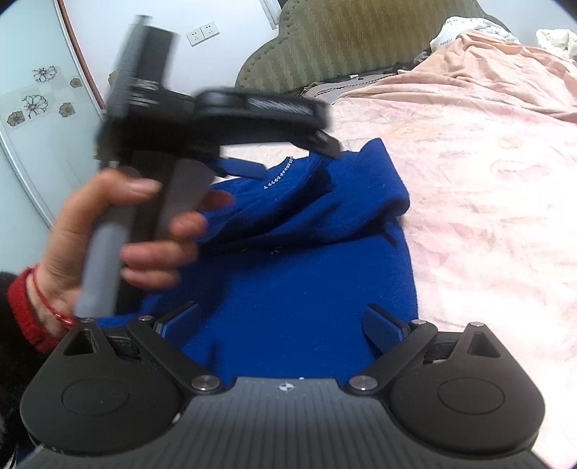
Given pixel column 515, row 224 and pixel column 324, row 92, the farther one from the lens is pixel column 324, row 92.
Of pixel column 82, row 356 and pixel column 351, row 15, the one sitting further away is pixel column 351, row 15.
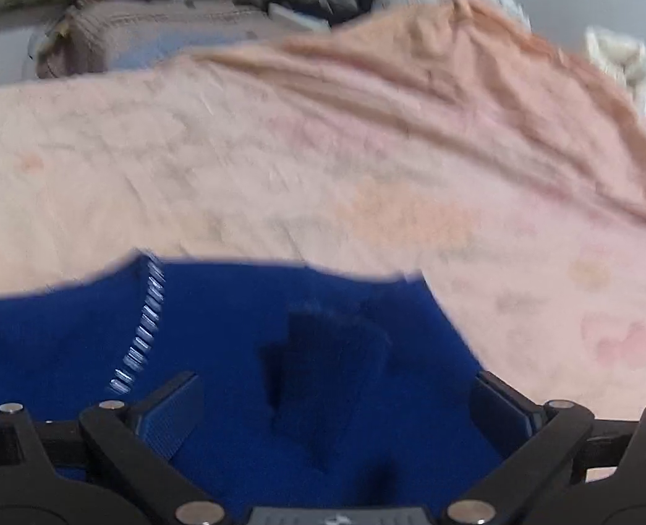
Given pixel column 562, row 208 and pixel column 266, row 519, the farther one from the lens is pixel column 562, row 208.
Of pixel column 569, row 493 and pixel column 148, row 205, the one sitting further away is pixel column 148, row 205.
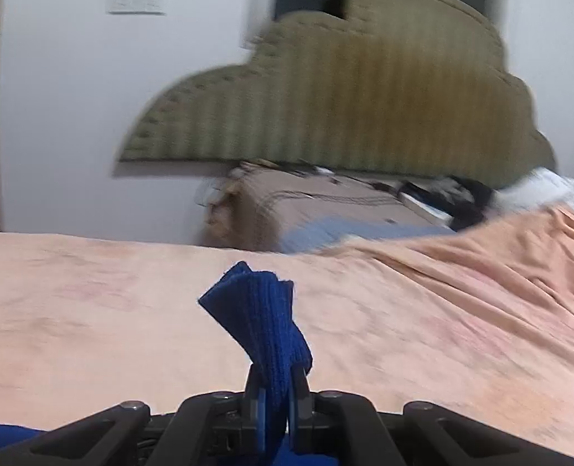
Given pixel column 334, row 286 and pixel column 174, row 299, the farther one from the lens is pixel column 334, row 286.
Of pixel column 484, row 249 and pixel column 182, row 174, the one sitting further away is pixel column 182, row 174.
